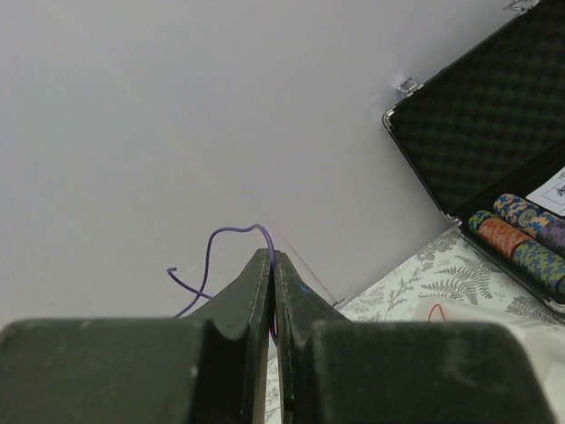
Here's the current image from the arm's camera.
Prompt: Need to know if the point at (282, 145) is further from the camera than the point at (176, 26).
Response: yes

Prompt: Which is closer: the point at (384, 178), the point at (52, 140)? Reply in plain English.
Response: Pretty sure it's the point at (52, 140).

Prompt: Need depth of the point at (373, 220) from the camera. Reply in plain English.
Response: 23.7 inches from the camera.

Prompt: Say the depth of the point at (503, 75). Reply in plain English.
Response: 20.4 inches from the camera.

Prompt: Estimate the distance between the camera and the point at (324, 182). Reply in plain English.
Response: That's 22.2 inches.

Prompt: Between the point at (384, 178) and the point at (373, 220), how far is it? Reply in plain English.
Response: 2.9 inches or so.

